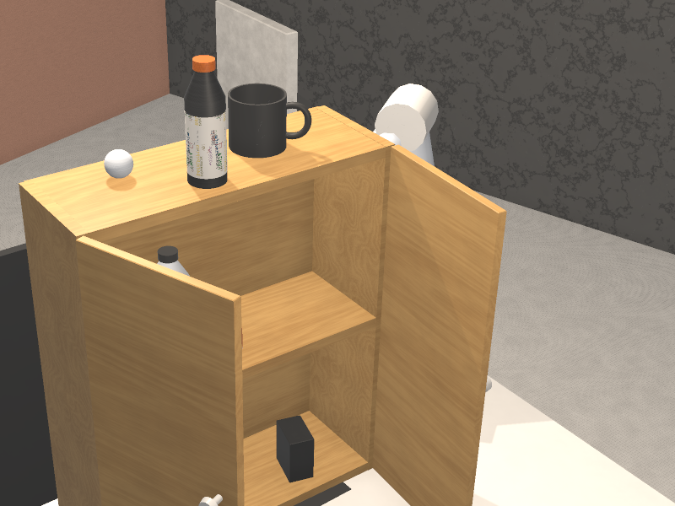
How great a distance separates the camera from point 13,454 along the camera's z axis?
2.25m

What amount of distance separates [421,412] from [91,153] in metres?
3.56

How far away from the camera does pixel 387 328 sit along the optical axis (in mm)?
1806

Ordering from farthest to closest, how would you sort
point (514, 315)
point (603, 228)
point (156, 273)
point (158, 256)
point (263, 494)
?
point (603, 228)
point (514, 315)
point (263, 494)
point (158, 256)
point (156, 273)

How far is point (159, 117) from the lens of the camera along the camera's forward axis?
17.766ft

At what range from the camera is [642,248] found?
4427mm

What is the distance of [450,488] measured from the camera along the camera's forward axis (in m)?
1.77

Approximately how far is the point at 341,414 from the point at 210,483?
0.57 m

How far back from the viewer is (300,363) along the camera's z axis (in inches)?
79.32

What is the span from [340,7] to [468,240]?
346.2 centimetres

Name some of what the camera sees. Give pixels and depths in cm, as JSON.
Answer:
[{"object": "box", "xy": [294, 449], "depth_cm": 187.5}, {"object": "bottle", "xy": [205, 126], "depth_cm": 147.8}]

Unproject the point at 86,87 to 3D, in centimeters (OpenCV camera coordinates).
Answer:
(-116.2, -76.7, 519.2)

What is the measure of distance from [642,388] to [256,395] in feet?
6.55

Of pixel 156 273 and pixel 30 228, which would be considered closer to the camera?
pixel 156 273

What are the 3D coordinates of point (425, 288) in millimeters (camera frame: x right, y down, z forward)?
(132, 54, 1683)

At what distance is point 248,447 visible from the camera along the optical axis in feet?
6.52

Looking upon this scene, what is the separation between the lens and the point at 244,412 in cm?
197.9

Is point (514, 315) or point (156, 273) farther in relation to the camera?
point (514, 315)
